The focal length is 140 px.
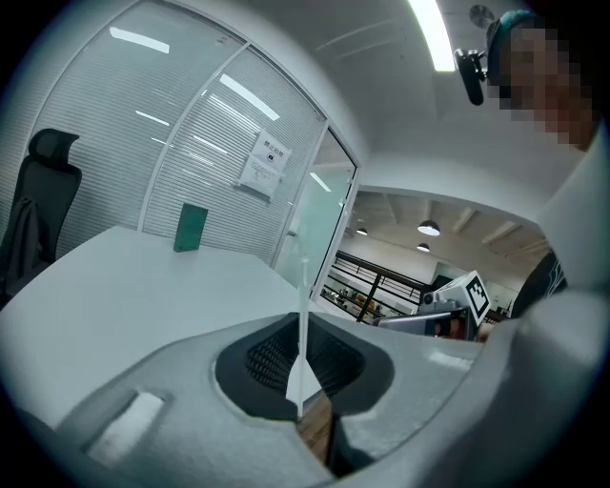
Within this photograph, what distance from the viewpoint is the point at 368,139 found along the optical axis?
80.51 inches

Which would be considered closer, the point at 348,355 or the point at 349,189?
the point at 348,355

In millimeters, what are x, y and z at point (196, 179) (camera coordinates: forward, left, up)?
(786, 716, 420)

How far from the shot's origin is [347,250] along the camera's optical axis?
6.37 metres

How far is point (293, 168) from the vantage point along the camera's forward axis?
1.29m

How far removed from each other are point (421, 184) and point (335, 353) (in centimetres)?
232.6

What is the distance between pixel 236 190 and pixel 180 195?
0.40 meters

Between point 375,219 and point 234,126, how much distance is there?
242.45 inches

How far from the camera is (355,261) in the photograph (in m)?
2.23

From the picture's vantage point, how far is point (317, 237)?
1.98 meters

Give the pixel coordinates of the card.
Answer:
[301, 285]

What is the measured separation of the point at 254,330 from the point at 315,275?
6.999 ft

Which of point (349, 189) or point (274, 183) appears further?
point (349, 189)

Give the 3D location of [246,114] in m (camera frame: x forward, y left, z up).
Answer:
(0.849, 0.445, 0.987)

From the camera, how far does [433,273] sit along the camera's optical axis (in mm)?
4410

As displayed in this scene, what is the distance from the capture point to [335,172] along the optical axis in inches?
73.64

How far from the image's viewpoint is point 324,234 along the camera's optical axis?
6.736ft

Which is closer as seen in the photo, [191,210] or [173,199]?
[191,210]
